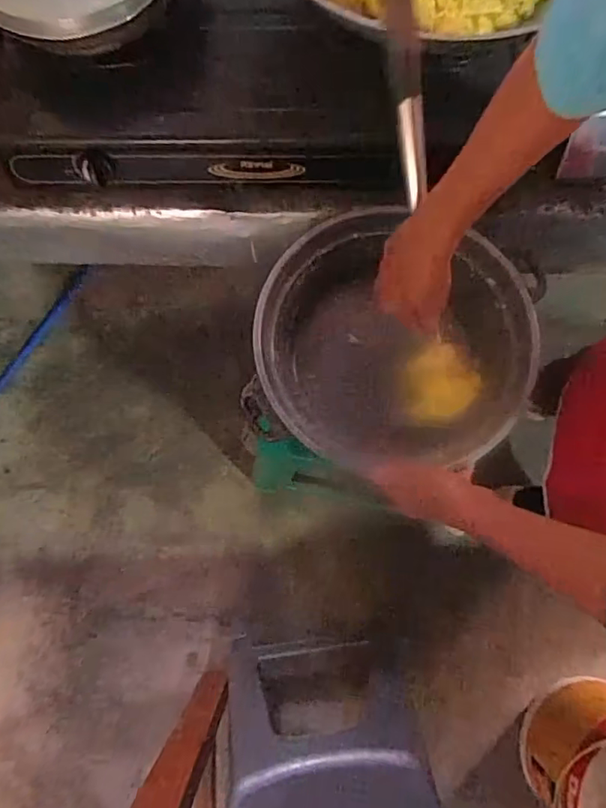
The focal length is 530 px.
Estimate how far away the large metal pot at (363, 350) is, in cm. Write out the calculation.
Opposite edges: (252, 336), (540, 336)
Physical size ≈ 35.5 cm
Size in pixels = 540 − 252 = 288 px
Distance = focal length × physical size / size in pixels = 530 × 35.5 / 288 = 65.3 cm
